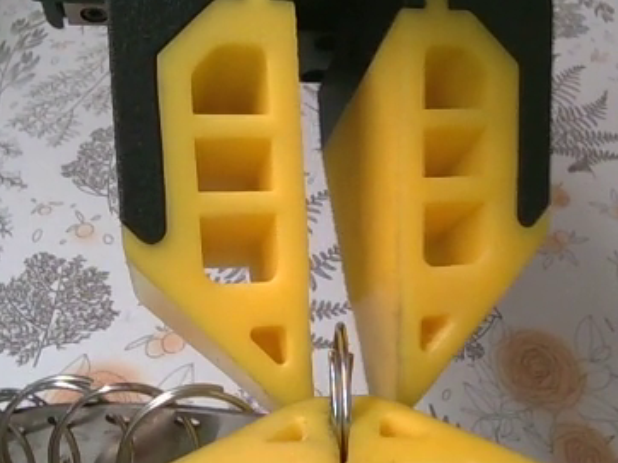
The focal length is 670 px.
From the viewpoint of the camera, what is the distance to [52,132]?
15.15 inches

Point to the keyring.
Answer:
(98, 438)

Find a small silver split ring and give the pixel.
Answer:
[338, 366]

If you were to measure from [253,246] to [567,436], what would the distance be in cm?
23.3

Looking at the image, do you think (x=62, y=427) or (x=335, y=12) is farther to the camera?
(x=62, y=427)

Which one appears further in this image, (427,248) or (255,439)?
(427,248)

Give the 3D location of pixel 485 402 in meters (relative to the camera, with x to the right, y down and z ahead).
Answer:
(0.077, 0.074, 0.294)

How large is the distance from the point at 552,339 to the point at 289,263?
0.836ft

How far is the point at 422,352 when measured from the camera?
10.2 centimetres

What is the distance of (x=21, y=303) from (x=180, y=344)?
3.01 inches

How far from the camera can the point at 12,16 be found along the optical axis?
0.458m

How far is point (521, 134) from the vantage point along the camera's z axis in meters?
0.104

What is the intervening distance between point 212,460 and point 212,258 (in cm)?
3.8

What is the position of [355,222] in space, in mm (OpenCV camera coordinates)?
(9, -2, 124)

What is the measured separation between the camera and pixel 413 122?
10.0 cm

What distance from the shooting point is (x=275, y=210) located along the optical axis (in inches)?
3.77

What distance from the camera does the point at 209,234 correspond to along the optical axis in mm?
99

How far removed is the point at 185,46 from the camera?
9.2cm

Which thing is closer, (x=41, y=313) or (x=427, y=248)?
(x=427, y=248)
